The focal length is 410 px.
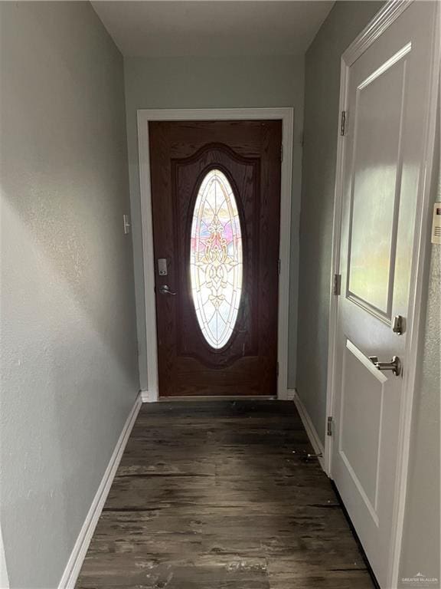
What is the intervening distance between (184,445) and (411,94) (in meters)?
2.19

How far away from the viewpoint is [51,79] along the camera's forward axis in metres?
1.53

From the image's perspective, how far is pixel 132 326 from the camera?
114 inches

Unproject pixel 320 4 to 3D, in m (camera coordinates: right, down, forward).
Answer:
(0.49, -1.44, 2.01)

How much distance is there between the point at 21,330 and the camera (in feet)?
4.09

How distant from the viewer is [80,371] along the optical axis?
179 cm

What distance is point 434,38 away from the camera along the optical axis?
1.11 meters

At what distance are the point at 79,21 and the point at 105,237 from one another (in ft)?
3.26

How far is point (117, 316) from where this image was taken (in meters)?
2.47

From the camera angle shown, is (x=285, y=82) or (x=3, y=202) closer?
(x=3, y=202)

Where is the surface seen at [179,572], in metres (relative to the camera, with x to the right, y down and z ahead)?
(-0.17, 1.14, 1.67)

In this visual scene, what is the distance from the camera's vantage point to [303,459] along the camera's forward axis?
7.88 feet

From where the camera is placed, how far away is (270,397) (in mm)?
3166

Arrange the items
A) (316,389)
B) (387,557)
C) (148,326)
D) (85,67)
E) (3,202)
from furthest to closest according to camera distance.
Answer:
(148,326) > (316,389) > (85,67) > (387,557) > (3,202)

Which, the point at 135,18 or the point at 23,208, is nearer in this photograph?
the point at 23,208

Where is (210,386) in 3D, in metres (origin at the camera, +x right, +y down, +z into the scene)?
(-0.08, 0.71, 3.16)

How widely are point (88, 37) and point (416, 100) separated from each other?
1.59 meters

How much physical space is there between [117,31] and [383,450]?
2.51 meters

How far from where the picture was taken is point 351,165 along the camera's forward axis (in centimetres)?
182

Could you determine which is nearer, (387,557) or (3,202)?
(3,202)

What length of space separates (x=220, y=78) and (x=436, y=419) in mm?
2453

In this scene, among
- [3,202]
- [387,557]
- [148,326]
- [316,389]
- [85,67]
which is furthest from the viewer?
[148,326]

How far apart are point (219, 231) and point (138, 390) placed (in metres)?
1.34
